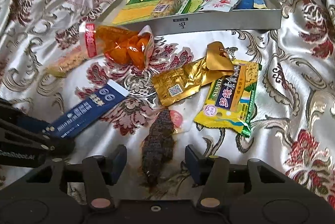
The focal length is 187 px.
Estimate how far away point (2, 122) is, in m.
0.112
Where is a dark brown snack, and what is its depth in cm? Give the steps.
Location: (157, 146)
Endpoints: (142, 145), (173, 150)
Span in the image = sqrt((173 - 142)^2 + (150 - 145)^2) = 31 px
True span ≈ 2.9 cm
Distance = focal length * true span / span in the image = 187 * 2.9 / 31 = 17.5 cm
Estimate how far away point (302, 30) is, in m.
0.219
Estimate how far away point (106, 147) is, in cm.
17.6
